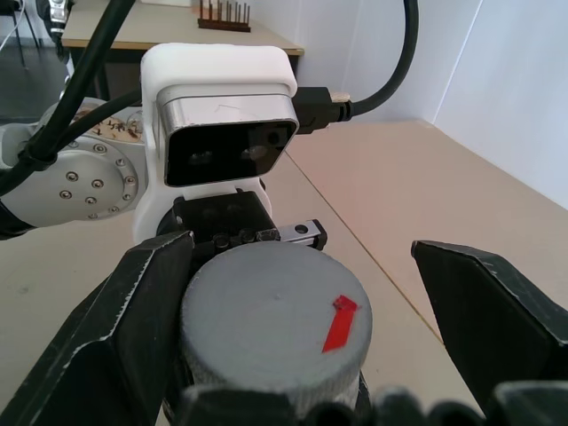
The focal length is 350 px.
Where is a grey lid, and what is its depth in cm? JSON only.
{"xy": [259, 311], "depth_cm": 8.2}
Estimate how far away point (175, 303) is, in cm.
8.1
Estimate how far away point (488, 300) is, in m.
0.070
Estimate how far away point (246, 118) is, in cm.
10.1
